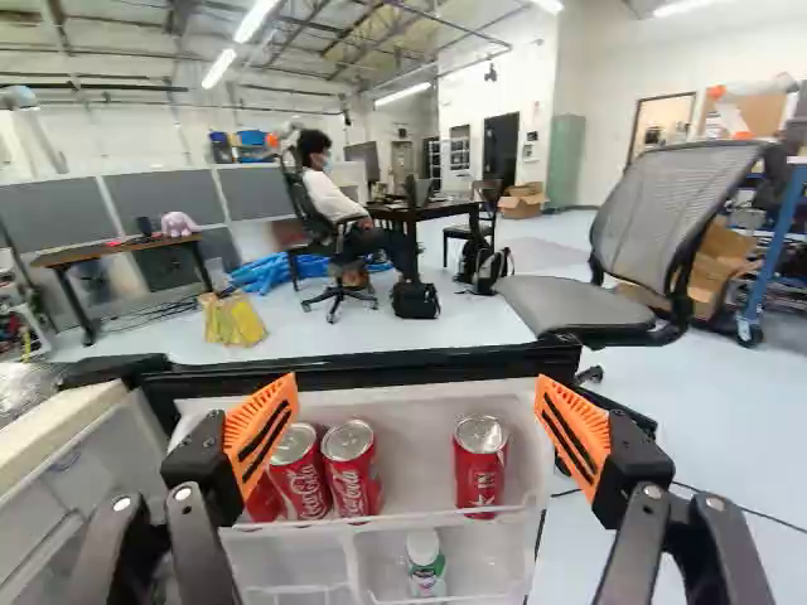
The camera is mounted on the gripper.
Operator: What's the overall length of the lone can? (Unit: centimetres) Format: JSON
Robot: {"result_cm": 9}
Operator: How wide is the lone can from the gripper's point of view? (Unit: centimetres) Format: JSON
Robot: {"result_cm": 5}
